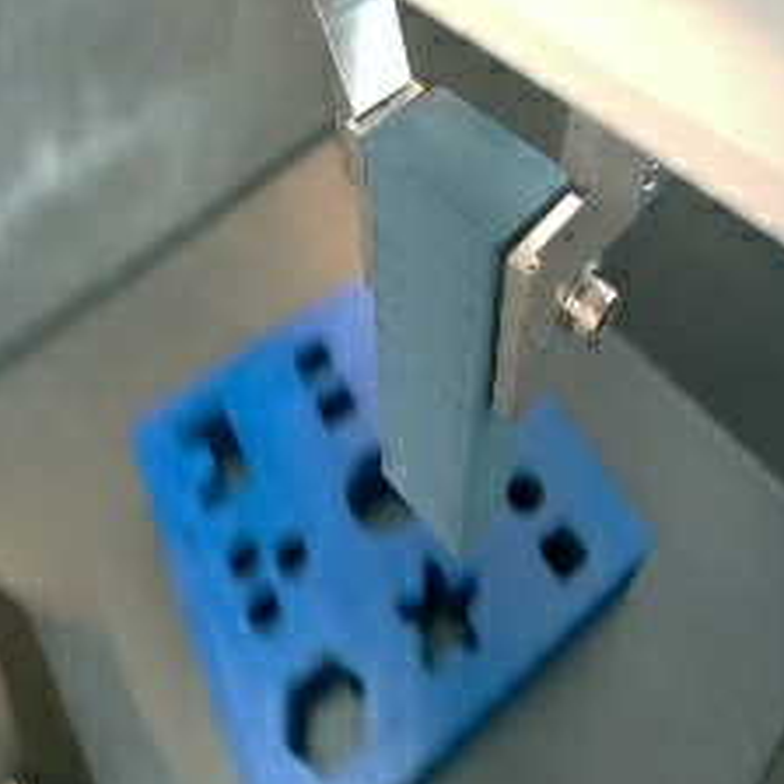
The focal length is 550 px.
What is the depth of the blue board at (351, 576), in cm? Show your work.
Actual size ≈ 23.7 cm
Opposite edges: (182, 393), (481, 717)
Size in pixels = √((481 - 182)² + (717 - 393)²) = 441 px
Distance = focal length × actual size / size in pixels = 550 × 23.7 / 441 = 29.6 cm
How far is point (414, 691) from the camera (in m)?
0.270
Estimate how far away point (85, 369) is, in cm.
42.8
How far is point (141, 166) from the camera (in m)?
0.471
